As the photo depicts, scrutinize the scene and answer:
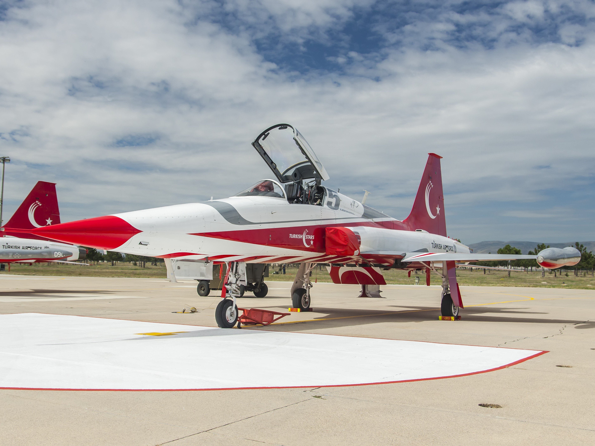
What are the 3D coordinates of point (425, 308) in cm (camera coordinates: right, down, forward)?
(455, 304, 1719)

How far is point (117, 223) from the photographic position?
742cm

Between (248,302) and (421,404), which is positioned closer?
(421,404)

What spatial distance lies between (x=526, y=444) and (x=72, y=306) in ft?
48.6

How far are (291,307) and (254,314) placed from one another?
4.40 m

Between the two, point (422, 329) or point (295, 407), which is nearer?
point (295, 407)

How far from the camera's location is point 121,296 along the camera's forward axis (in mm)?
20672

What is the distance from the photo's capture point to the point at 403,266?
1336cm

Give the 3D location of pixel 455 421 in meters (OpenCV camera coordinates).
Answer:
(1.24, 1.56, 3.80)

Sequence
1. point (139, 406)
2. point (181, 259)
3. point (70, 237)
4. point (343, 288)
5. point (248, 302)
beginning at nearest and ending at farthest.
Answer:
point (139, 406), point (70, 237), point (181, 259), point (248, 302), point (343, 288)

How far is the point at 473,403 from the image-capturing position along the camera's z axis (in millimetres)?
4351

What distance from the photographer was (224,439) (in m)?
3.33

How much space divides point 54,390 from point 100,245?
2.96 meters

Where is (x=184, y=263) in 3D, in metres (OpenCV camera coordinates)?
(-2.21, 0.79, 9.37)

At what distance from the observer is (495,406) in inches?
168

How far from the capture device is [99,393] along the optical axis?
4.50m

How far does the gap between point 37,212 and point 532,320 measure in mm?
23086

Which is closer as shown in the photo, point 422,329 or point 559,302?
point 422,329

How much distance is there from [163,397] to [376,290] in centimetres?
1049

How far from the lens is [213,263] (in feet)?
31.6

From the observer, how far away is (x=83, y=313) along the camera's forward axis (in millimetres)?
13111

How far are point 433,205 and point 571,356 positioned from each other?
10163 mm

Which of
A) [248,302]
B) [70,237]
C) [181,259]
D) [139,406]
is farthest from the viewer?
[248,302]
